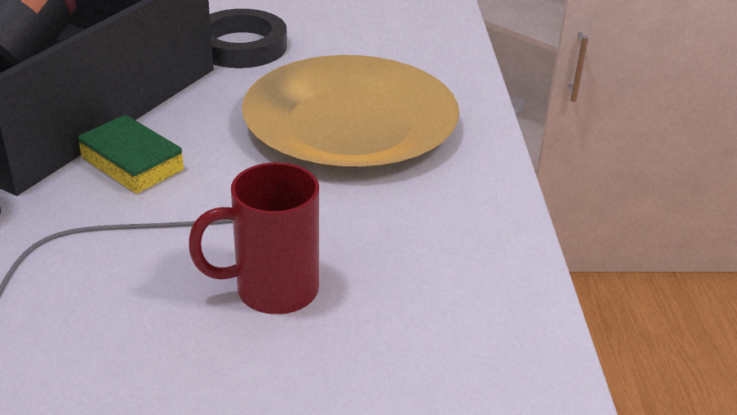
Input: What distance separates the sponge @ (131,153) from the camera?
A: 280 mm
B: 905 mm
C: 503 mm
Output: B
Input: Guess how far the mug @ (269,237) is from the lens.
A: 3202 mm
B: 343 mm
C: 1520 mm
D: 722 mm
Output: D
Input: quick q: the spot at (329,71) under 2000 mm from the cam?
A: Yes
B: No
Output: A
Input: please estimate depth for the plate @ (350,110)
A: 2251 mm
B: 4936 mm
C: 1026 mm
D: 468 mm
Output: C
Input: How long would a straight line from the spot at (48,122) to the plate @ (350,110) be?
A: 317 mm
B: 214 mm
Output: A
